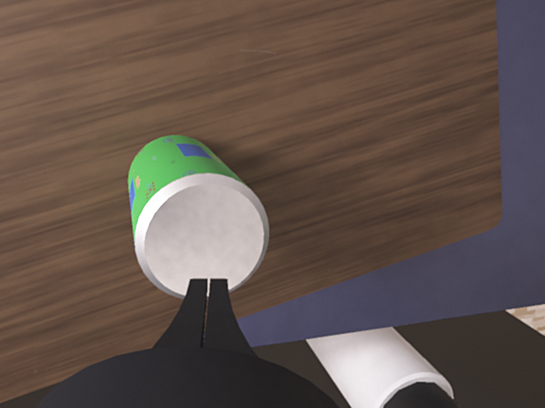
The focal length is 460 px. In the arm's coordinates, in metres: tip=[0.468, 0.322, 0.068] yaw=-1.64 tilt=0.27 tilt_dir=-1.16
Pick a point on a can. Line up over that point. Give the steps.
Can: pixel (193, 217)
Spot straight below the gripper: (191, 240)
Gap right in the image ≈ 0.001 m
Gap up in the image ≈ 0.012 m
Image right, in the arm's axes = (cos(yaw), sin(yaw)) = (cos(-1.64), sin(-1.64)) = (-0.069, -0.998)
Image up, in the arm's axes = (-sin(yaw), cos(yaw)) = (0.998, -0.069)
Move = gap right · image right + gap up · image up = 0.001 · (-0.069, -0.998) + 0.012 · (0.998, -0.069) = (0.012, -0.002) m
New position = tip + move = (0.468, 0.322) + (0.012, -0.002) = (0.480, 0.320) m
Distance to move = √(0.012² + (-0.002)²) = 0.012 m
Lined up already (within 0.02 m)? 0.012 < 0.02, so yes
